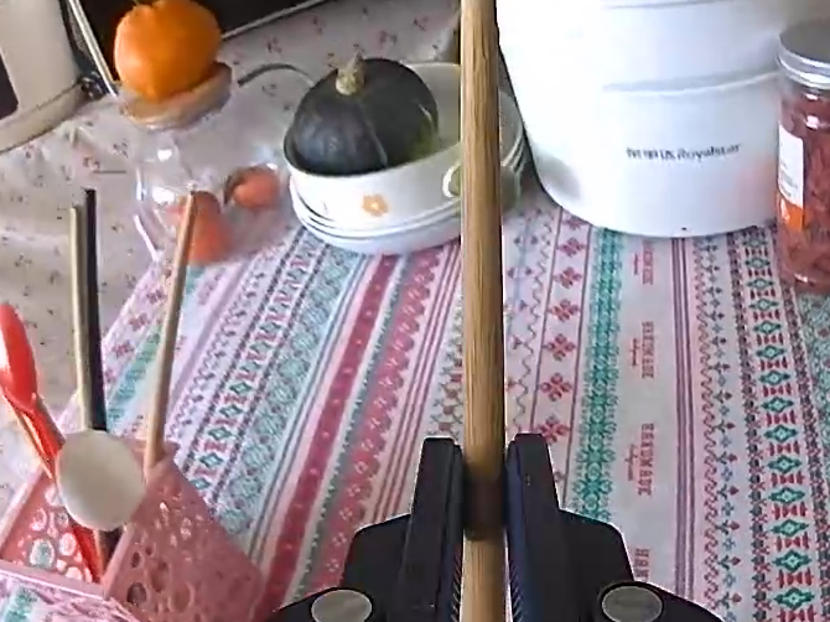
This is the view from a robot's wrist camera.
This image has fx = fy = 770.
In a re-render with exponential distance fog, which would show weaker contrast, the squash near (369, 117) or the wooden chopstick near (486, 257)? The squash.
A robot ignoring depth compares the image sizes of the squash near (369, 117) and the wooden chopstick near (486, 257). Would it overestimate or underestimate the true size of the squash near (369, 117) relative to the wooden chopstick near (486, 257)? Underestimate.
